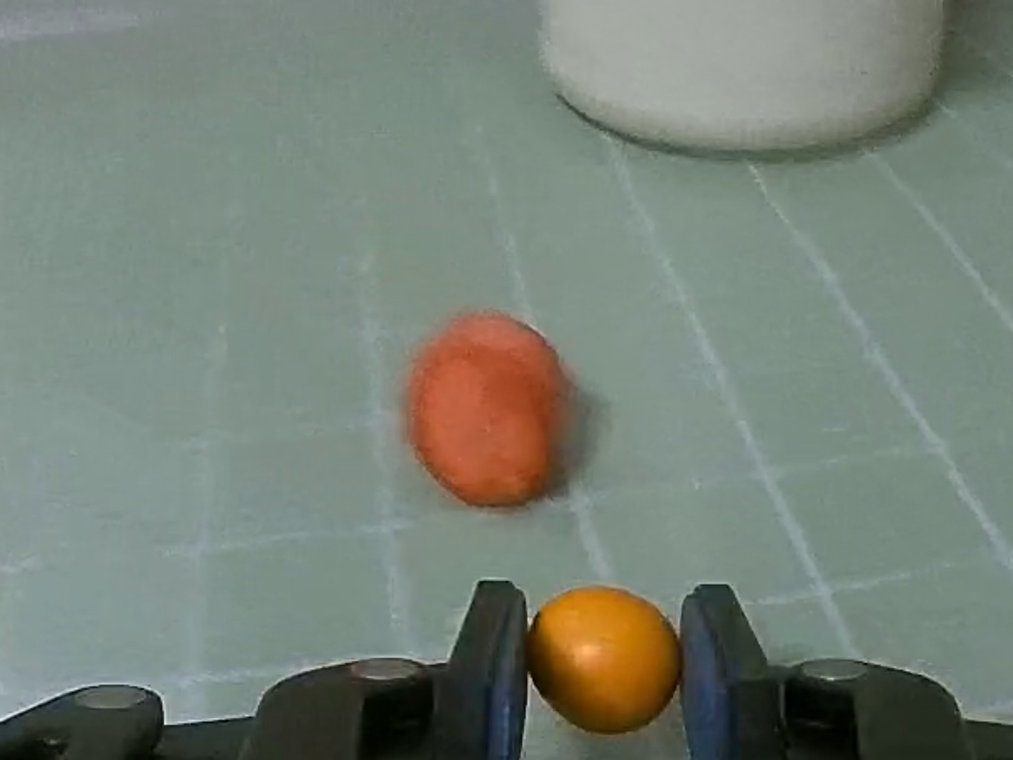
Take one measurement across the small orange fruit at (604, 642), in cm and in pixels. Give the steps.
Real size ≈ 1.7 cm
Edge pixels: (604, 586), (604, 734)
Size in the image = 734 − 586 = 148 px
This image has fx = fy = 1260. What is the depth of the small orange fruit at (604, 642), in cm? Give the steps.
Depth = focal length × real size / size in the image = 1260 × 1.7 / 148 = 14.5 cm
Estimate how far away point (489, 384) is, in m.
0.228
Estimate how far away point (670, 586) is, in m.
0.218
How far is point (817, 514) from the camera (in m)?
0.233
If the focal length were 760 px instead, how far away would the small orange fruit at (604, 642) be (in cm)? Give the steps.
Depth = focal length × real size / size in the image = 760 × 1.7 / 148 = 8.7 cm
